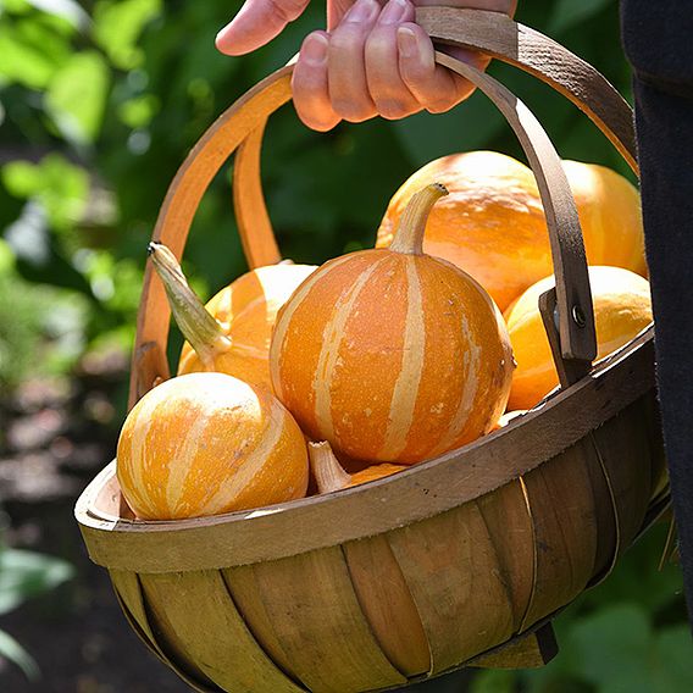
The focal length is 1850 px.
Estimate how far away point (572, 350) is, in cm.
80.8
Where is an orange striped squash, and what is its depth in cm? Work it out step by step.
Position in the image: (392, 351)
Endpoints: (270, 366), (506, 334)
Size in pixels = sqrt((506 - 270)^2 + (366 - 334)^2) = 238 px
Physical size ≈ 11.1 cm
Depth = focal length * physical size / size in pixels = 1850 * 11.1 / 238 = 86.3 cm
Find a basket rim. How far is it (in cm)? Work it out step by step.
Position in the image: (372, 495)
Endpoints: (99, 564), (650, 388)
Size in pixels = sqrt((650 - 99)^2 + (564 - 388)^2) = 578 px
Physical size ≈ 25.0 cm
Depth = focal length * physical size / size in pixels = 1850 * 25.0 / 578 = 80.0 cm
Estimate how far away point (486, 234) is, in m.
0.944
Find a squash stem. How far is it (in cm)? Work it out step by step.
Position in the image: (188, 308)
Endpoints: (151, 242), (212, 367)
Size in pixels = sqrt((212 - 151)^2 + (367 - 242)^2) = 139 px
Physical size ≈ 7.0 cm
Depth = focal length * physical size / size in pixels = 1850 * 7.0 / 139 = 93.2 cm
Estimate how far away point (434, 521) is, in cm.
79.5
